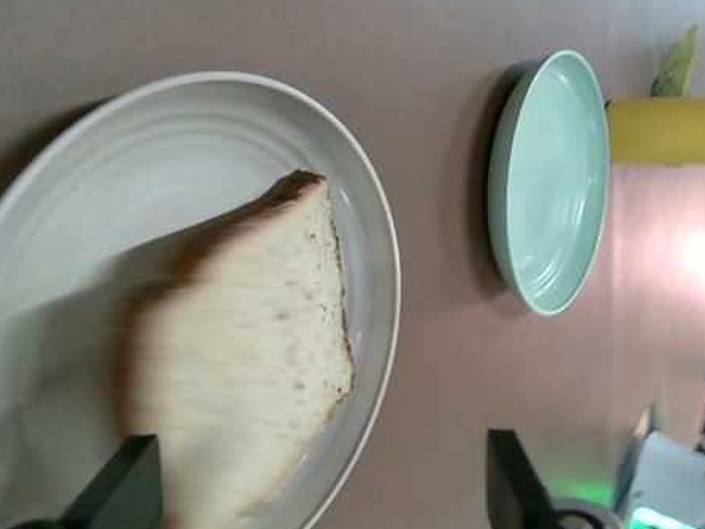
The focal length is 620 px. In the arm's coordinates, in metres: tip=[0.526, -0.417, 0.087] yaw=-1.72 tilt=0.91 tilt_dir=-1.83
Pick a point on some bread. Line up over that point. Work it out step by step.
Bread: pixel (241, 368)
Spot straight below the gripper: (243, 412)
Gap right in the picture ≈ 0.001 m
Gap up in the picture ≈ 0.012 m
Picture right, in the arm's axes = (cos(yaw), sin(yaw)) = (cos(-1.72), sin(-1.72)) = (-0.149, -0.989)
Picture up, in the arm's axes = (-sin(yaw), cos(yaw)) = (0.989, -0.149)
Move = gap right × picture right + gap up × picture up = 0.001 × (-0.149, -0.989) + 0.012 × (0.989, -0.149) = (0.012, -0.003) m
Target = tip + move = (0.526, -0.417) + (0.012, -0.003) = (0.538, -0.420) m
Length of the move = √(0.012² + (-0.003)²) = 0.012 m
Lined up before the move (within 0.02 m)? 0.012 < 0.02, so yes
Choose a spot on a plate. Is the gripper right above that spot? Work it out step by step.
Plate: pixel (45, 241)
Spot straight below the gripper: (243, 412)
Gap right in the picture ≈ -0.028 m
Gap up in the picture ≈ 0.050 m
Picture right, in the arm's axes = (cos(yaw), sin(yaw)) = (cos(-1.72), sin(-1.72)) = (-0.149, -0.989)
Picture up, in the arm's axes = (-sin(yaw), cos(yaw)) = (0.989, -0.149)
Move = gap right × picture right + gap up × picture up = -0.028 × (-0.149, -0.989) + 0.050 × (0.989, -0.149) = (0.054, 0.020) m
Target = tip + move = (0.526, -0.417) + (0.054, 0.020) = (0.580, -0.397) m
Length of the move = √(0.054² + 0.020²) = 0.058 m
Lined up (within 0.02 m)? 0.058 ≥ 0.02, so no
